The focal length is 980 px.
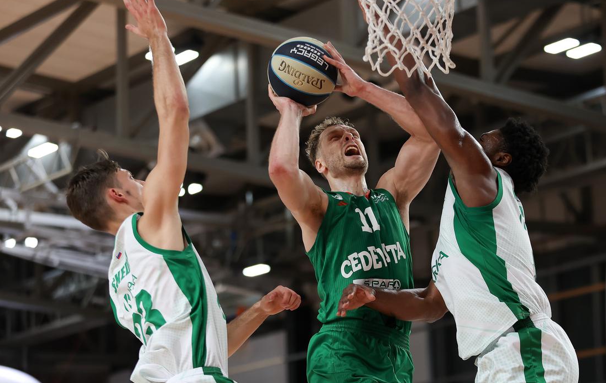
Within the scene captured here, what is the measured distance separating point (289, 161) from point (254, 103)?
972 cm

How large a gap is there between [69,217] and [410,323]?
41.9 feet

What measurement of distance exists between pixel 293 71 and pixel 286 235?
16.7 m

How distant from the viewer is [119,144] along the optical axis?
530 inches

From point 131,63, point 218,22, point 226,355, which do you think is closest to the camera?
point 226,355

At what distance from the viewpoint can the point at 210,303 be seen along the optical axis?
476 centimetres

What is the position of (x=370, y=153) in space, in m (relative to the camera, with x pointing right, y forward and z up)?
(1.14, 16.52, 0.64)

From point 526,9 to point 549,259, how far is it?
912 centimetres

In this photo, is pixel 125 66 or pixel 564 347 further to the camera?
pixel 125 66

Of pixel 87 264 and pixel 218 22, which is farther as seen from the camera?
pixel 87 264

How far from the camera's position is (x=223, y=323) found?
481 centimetres

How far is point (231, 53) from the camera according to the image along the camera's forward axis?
51.5ft

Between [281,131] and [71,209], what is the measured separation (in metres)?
1.22

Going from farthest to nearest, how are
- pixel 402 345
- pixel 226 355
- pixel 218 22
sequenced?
pixel 218 22
pixel 402 345
pixel 226 355

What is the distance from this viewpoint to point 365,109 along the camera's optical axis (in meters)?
17.7

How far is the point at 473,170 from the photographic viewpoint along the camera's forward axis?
197 inches

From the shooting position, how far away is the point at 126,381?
28.5 metres

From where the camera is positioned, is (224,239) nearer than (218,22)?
No

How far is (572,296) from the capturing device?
20.1 m

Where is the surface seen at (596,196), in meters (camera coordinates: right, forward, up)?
(5.82, 19.47, -0.10)

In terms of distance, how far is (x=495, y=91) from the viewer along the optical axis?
12.9 metres

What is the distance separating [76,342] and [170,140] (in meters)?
25.7

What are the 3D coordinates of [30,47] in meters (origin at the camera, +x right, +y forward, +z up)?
(-4.46, 16.14, 2.35)
